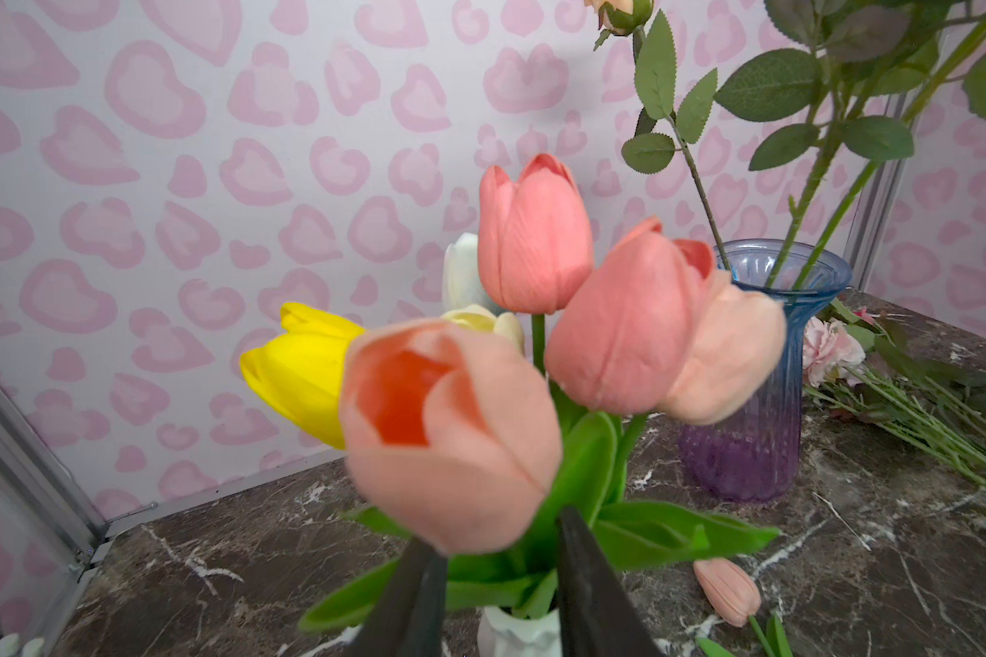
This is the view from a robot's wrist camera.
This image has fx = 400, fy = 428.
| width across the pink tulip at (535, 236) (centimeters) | 3.1 |
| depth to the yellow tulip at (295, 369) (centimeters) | 10.9 |
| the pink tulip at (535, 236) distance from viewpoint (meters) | 0.105 |
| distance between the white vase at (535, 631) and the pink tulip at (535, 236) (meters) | 0.149 |
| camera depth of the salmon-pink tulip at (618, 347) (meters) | 0.090 |
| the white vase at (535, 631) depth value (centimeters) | 15.8 |
